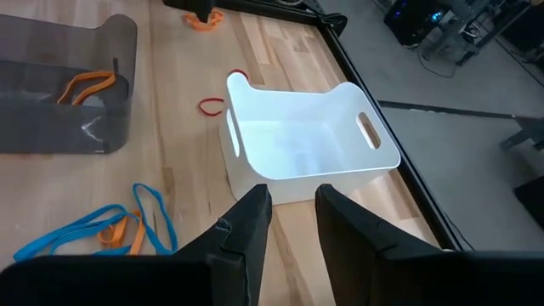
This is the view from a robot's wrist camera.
Input: Where would you grab the dark smoky translucent plastic basket @ column 49, row 51, its left or right side, to pull it out toward the nearest side edge of the image?
Output: left
Input: If the image were rotated by four quarter turns, would the dark smoky translucent plastic basket @ column 49, row 51 sit on the right or left?
Output: left
